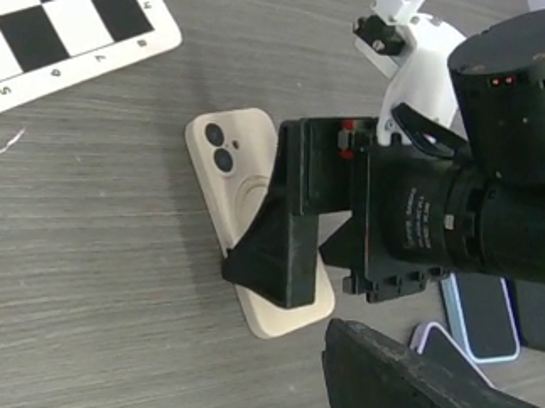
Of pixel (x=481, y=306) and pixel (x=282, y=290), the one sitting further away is pixel (x=481, y=306).
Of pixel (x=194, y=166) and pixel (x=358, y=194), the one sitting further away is pixel (x=194, y=166).
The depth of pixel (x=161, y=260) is 0.433 meters.
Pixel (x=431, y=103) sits 0.403 meters from the camera.
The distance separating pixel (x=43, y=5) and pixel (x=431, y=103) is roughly 0.229 meters.
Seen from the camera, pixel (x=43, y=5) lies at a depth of 0.428 meters.
